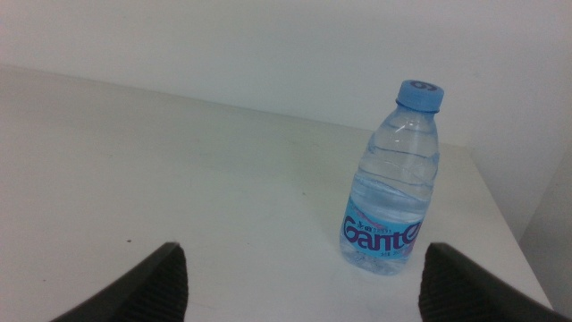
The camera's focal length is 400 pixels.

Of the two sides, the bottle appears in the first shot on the right.
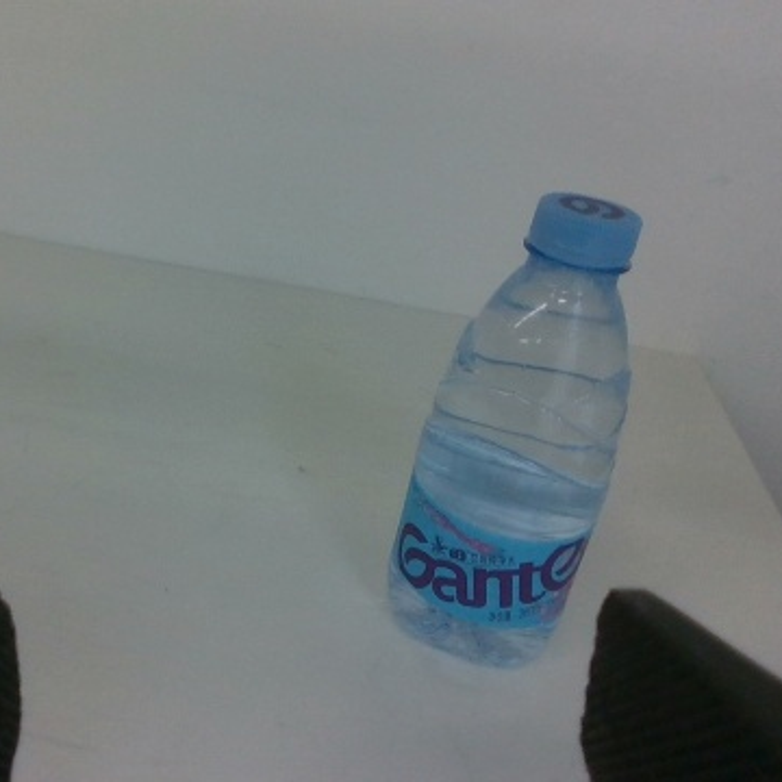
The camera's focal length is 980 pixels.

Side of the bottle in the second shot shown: right.
